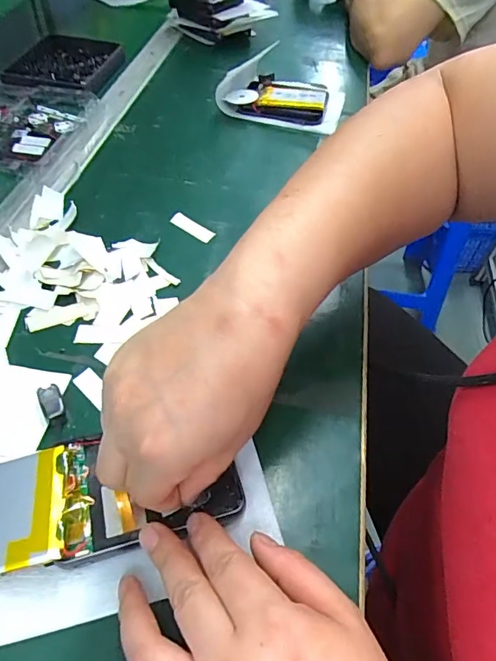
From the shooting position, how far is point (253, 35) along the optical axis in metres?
0.731

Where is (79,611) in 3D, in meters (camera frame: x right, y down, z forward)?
(-0.087, 0.144, 0.238)

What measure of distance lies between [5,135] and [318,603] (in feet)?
1.814

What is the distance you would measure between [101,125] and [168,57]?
223 millimetres

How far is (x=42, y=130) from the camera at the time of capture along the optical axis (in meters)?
0.527

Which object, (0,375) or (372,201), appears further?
(0,375)

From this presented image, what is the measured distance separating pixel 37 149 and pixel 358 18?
535 mm

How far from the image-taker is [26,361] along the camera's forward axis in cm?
32.9

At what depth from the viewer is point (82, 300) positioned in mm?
366

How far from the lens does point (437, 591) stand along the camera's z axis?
1.036ft

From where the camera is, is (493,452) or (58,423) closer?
(493,452)

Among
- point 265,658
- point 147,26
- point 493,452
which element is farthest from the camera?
point 147,26

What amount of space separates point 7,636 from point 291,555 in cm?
14.5

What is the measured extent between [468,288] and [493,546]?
52.02 inches

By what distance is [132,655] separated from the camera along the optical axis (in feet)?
0.644

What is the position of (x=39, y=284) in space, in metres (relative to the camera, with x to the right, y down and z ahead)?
(-0.165, -0.036, 0.368)

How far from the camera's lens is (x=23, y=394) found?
1.029ft

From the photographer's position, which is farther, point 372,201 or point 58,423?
point 58,423

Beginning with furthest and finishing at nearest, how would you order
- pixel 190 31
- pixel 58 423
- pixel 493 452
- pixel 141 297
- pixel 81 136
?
pixel 190 31 → pixel 81 136 → pixel 141 297 → pixel 58 423 → pixel 493 452

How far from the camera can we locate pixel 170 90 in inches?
23.98

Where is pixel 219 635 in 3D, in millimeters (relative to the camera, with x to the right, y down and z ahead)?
(-12, 126, 191)

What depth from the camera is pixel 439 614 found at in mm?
305

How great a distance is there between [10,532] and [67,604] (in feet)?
0.155
